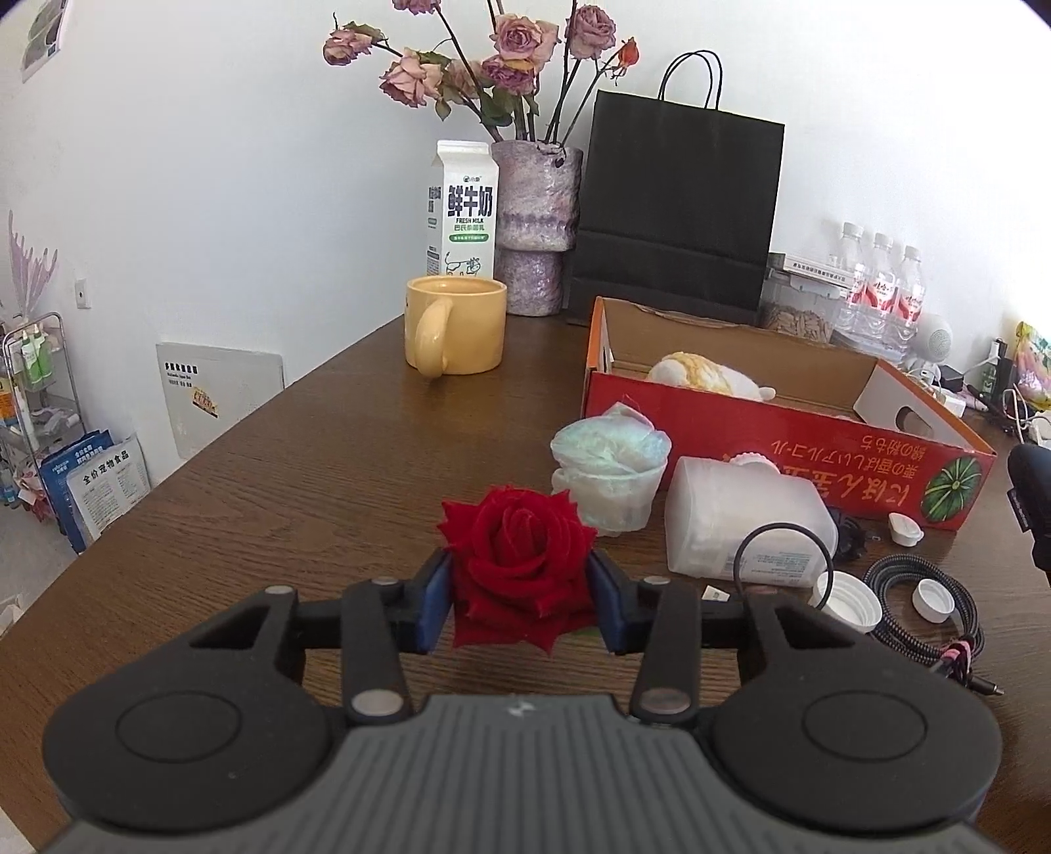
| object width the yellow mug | 91 mm |
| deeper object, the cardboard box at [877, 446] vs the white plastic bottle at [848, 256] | The white plastic bottle |
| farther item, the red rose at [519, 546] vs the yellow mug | The yellow mug |
